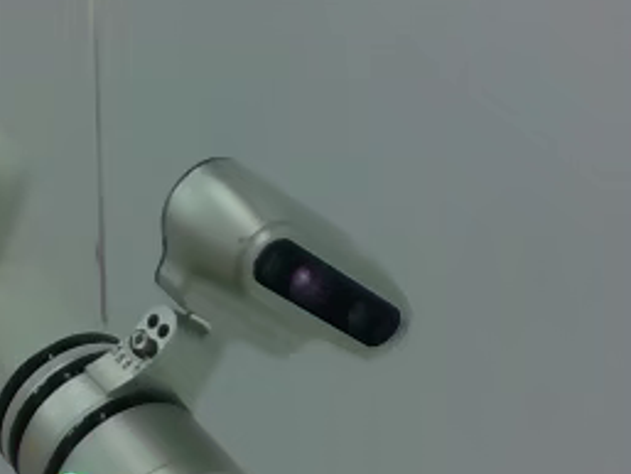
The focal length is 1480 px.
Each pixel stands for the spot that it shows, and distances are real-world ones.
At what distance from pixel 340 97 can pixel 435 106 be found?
0.168 ft

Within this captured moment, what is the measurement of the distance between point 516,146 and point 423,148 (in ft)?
0.17

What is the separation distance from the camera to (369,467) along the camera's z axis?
2.570 feet

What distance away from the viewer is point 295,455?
0.77 metres

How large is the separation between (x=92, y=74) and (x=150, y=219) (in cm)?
7.8

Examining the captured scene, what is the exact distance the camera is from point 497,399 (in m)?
0.80

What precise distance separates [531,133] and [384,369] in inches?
5.71

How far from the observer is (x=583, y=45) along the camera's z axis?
812 mm

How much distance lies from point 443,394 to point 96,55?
0.828ft

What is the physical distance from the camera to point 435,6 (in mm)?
789

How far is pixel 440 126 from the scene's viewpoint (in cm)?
79.1

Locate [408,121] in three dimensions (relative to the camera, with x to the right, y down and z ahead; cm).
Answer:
(4.7, -5.9, 78.6)

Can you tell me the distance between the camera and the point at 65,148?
0.74 m

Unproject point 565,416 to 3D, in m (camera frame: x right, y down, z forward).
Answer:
(0.133, 0.096, 0.811)

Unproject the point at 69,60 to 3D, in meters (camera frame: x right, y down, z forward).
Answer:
(-0.122, -0.088, 0.739)

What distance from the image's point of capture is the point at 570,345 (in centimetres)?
81.1

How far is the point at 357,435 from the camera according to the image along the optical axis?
782 millimetres
